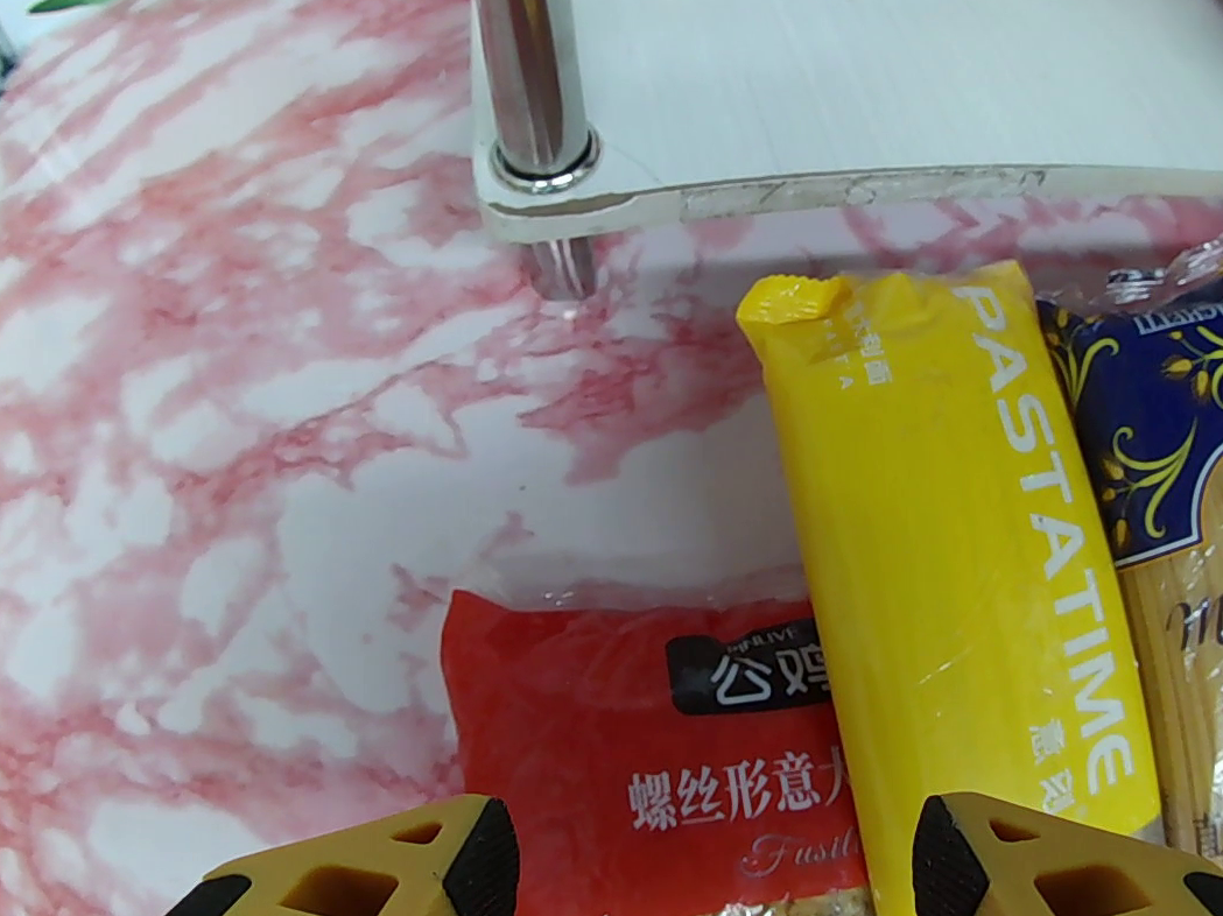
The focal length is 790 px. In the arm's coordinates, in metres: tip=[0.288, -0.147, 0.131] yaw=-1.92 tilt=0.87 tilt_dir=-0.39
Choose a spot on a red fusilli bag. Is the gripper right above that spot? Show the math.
Red fusilli bag: pixel (641, 776)
Going straight down, the gripper lands at: (657, 787)
Gap right in the image ≈ -0.003 m
Gap up in the image ≈ 0.003 m
Image right, in the arm's axes = (cos(yaw), sin(yaw)) = (cos(-1.92), sin(-1.92)) = (-0.342, -0.940)
Image up, in the arm's axes = (-sin(yaw), cos(yaw)) = (0.940, -0.342)
Move = gap right × image right + gap up × image up = -0.003 × (-0.342, -0.940) + 0.003 × (0.940, -0.342) = (0.004, 0.002) m
Target = tip + move = (0.288, -0.147) + (0.004, 0.002) = (0.292, -0.145) m
Distance to move = √(0.004² + 0.002²) = 0.004 m
Lined up (within 0.02 m)? 0.004 < 0.02, so yes
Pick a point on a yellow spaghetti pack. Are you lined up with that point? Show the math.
Yellow spaghetti pack: pixel (943, 545)
Going straight down, the gripper lands at: (657, 787)
Gap right in the image ≈ 0.062 m
Gap up in the image ≈ 0.050 m
Image right, in the arm's axes = (cos(yaw), sin(yaw)) = (cos(-1.92), sin(-1.92)) = (-0.342, -0.940)
Image up, in the arm's axes = (-sin(yaw), cos(yaw)) = (0.940, -0.342)
Move = gap right × image right + gap up × image up = 0.062 × (-0.342, -0.940) + 0.050 × (0.940, -0.342) = (0.026, -0.075) m
Target = tip + move = (0.288, -0.147) + (0.026, -0.075) = (0.314, -0.222) m
Distance to move = √(0.026² + (-0.075)²) = 0.079 m
Lined up (within 0.02 m)? 0.079 ≥ 0.02, so no
